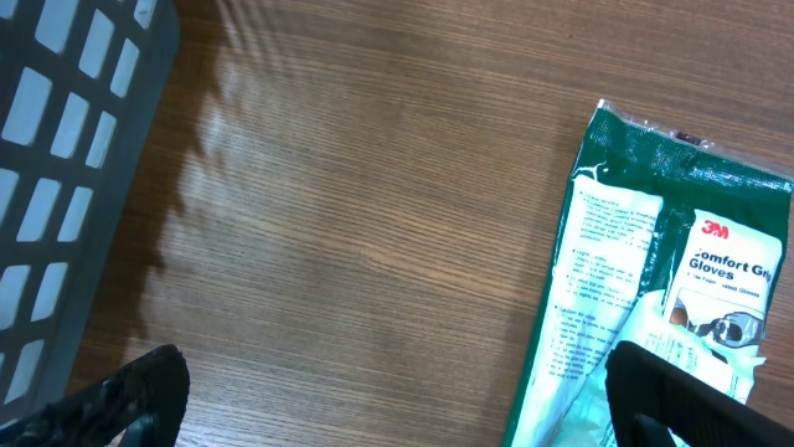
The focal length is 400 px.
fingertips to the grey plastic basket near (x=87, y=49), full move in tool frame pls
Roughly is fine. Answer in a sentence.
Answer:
The end effector reaches the grey plastic basket with its fingertips after moving 13 centimeters to the left, 6 centimeters up and 11 centimeters forward.
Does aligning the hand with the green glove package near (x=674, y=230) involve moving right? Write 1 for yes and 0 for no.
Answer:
1
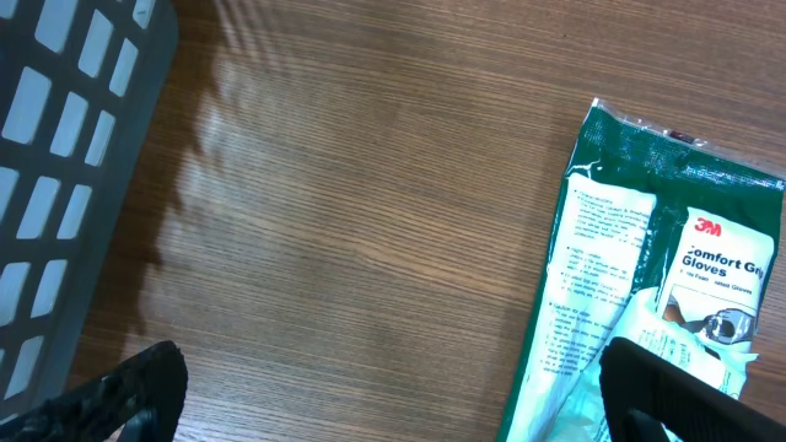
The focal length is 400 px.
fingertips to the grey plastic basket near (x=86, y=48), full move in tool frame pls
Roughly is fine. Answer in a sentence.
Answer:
The end effector reaches the grey plastic basket with its fingertips after moving 13 centimeters to the left, 6 centimeters up and 11 centimeters forward.
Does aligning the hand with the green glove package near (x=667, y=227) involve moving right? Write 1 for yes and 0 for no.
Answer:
1
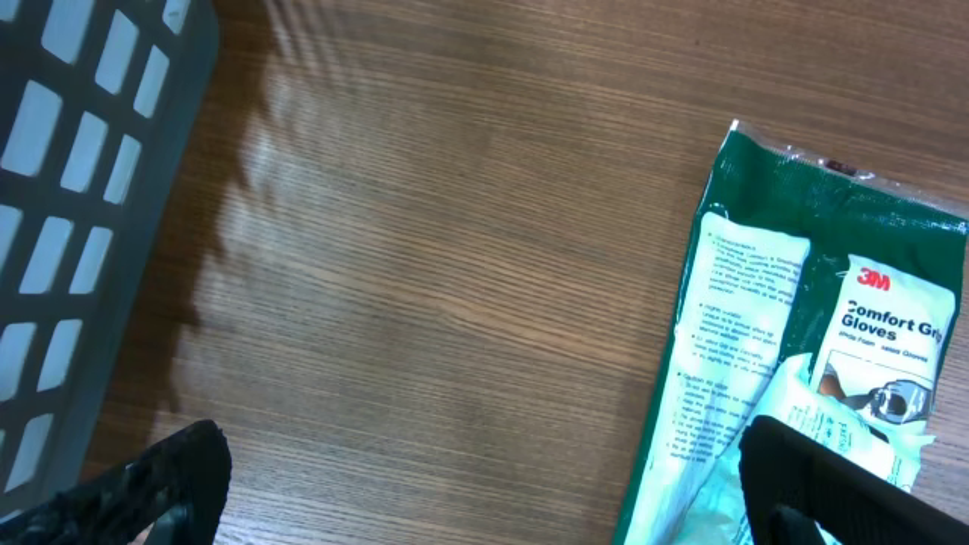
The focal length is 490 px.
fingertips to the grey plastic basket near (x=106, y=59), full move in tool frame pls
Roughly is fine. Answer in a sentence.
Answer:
The end effector reaches the grey plastic basket with its fingertips after moving 13 centimeters to the left, 6 centimeters up and 11 centimeters forward.
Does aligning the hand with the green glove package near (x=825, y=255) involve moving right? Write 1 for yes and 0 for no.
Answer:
1
